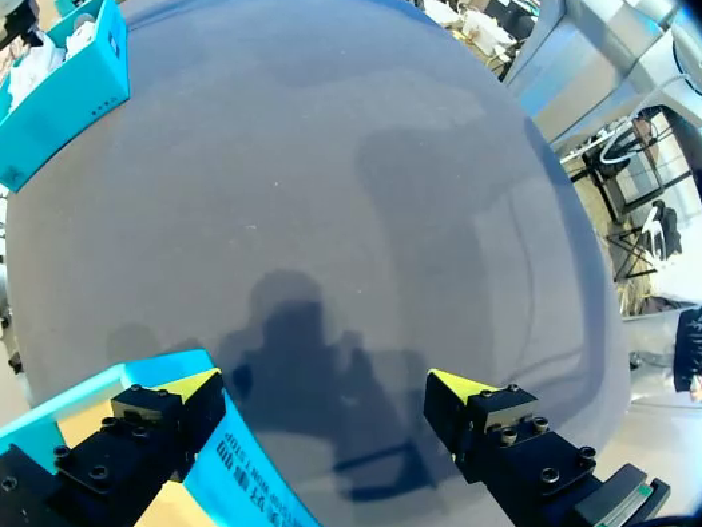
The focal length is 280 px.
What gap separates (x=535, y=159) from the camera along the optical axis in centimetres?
39.0

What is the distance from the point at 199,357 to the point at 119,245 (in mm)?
173

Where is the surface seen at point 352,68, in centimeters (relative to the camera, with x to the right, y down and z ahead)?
(0.9, -29.8, 36.0)

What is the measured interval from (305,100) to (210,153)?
0.143m

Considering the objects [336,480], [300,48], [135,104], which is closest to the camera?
[336,480]

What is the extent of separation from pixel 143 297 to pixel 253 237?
143 millimetres

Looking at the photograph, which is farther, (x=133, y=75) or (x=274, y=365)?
(x=133, y=75)

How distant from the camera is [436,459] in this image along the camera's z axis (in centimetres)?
26.5

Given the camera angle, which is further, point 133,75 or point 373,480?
point 133,75

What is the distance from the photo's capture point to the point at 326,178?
31.1 cm

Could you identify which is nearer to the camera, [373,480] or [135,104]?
[373,480]

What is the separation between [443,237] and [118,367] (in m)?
0.330

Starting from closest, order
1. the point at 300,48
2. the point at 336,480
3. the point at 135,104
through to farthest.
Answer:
1. the point at 336,480
2. the point at 135,104
3. the point at 300,48

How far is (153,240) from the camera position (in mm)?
261

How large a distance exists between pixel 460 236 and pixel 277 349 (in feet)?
0.806

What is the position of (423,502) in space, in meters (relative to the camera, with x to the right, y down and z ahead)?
(0.098, 0.294, 0.250)

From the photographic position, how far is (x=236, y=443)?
7.53 inches

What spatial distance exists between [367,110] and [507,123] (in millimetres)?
261

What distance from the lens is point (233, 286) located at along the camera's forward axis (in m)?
0.268

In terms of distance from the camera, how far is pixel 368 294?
291mm

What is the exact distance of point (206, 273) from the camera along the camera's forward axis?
0.871ft

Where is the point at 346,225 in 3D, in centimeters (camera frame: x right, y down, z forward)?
(-0.4, -4.1, 30.3)

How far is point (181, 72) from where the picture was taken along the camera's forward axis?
0.313 metres
